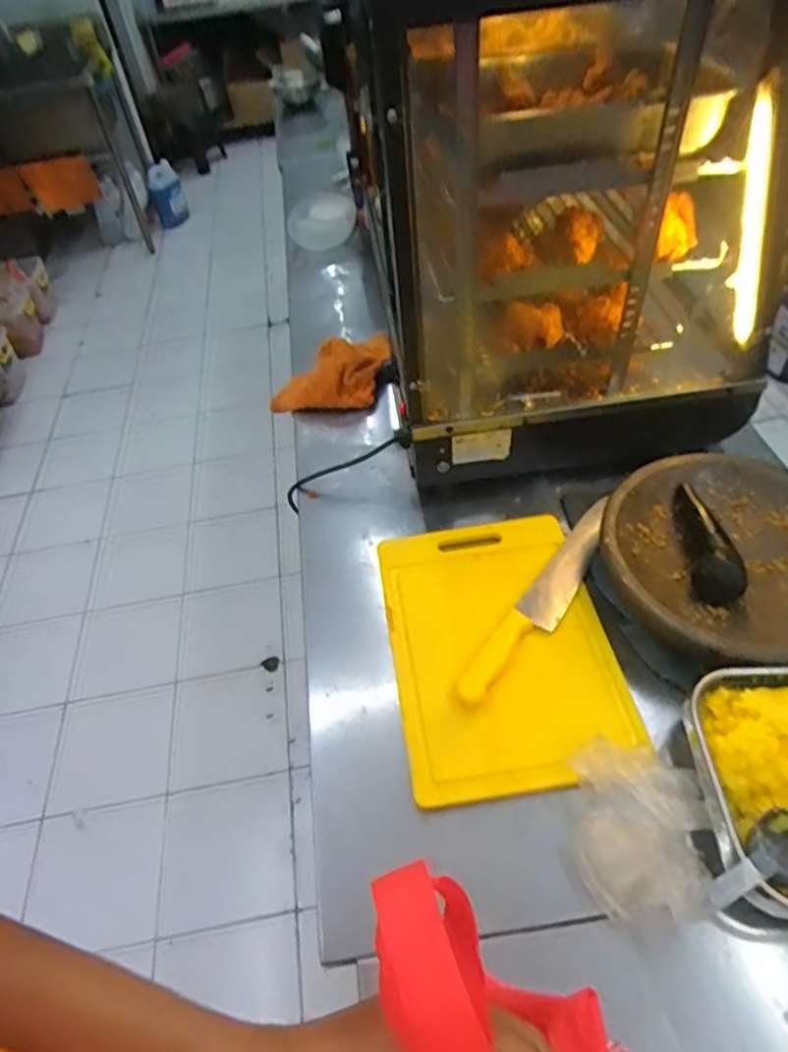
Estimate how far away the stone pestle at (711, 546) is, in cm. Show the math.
Opposite edges: (688, 484), (716, 608)
True span across the line of sight ≈ 14.9 cm
Apparent span = √((716 − 688)² + (608 − 484)²) = 127 px
Focal length ≈ 620 px
Distance from the camera = focal length × true span / apparent span = 620 × 14.9 / 127 = 72.7 cm
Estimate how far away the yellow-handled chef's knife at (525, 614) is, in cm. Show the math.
Opposite edges: (608, 499), (458, 698)
True span across the line of sight ≈ 30.0 cm
Apparent span = √((608 − 458)² + (698 − 499)²) = 249 px
Distance from the camera = focal length × true span / apparent span = 620 × 30.0 / 249 = 74.7 cm
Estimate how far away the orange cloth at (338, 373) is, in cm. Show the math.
Opposite edges: (271, 411), (387, 336)
True span across the line of sight ≈ 24.2 cm
Apparent span = √((387 − 271)² + (411 − 336)²) = 138 px
Distance from the camera = focal length × true span / apparent span = 620 × 24.2 / 138 = 108.7 cm
